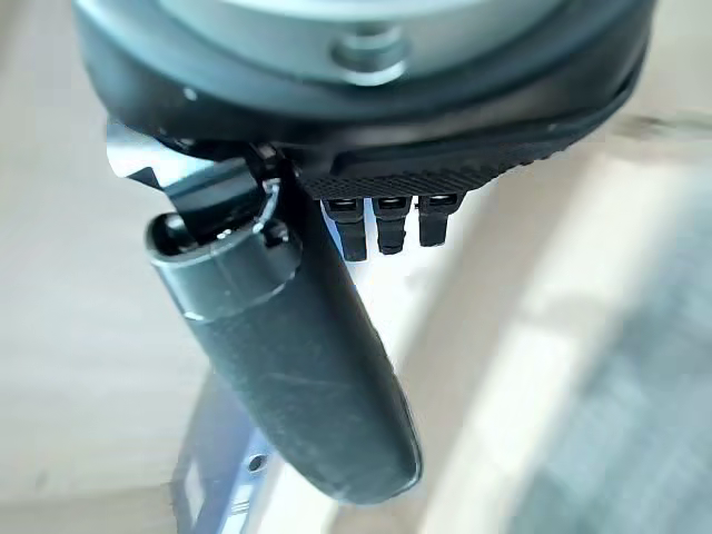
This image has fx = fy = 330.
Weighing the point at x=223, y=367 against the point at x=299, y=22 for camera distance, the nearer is the point at x=299, y=22.
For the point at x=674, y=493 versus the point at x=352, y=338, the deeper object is the point at x=674, y=493.
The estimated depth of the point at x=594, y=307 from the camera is 49.0 cm.
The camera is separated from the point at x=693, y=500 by 40.8 cm.
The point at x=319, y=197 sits 7.5 cm from the camera.
